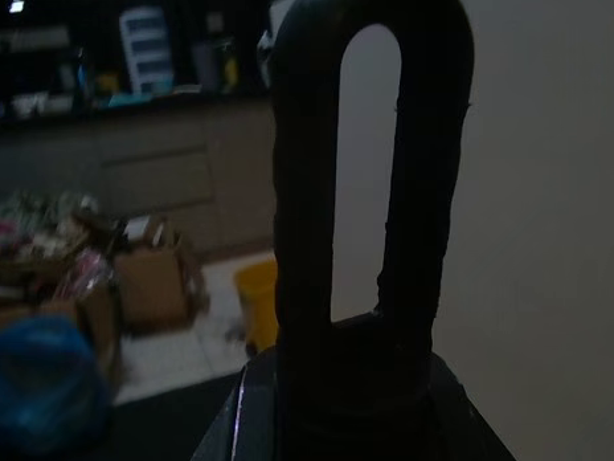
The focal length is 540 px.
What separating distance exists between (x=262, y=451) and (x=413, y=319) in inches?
1.06

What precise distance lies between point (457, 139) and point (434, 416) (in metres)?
0.039

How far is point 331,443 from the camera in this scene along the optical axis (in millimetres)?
73

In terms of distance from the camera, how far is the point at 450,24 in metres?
0.067

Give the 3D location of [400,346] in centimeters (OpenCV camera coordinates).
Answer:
(1.3, 1.6, 7.4)

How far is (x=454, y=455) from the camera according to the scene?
0.230 ft

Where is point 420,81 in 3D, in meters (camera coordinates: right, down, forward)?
(0.014, -0.019, 0.069)

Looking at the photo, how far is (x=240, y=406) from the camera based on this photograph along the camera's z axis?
0.074 metres

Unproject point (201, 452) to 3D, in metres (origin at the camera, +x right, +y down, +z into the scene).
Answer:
(-0.014, 0.030, 0.070)

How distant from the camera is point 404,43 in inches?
2.70

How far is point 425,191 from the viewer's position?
0.069 meters

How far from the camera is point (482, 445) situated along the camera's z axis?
73 millimetres

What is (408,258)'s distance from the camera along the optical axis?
0.231 ft

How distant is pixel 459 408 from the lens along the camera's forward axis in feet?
0.255
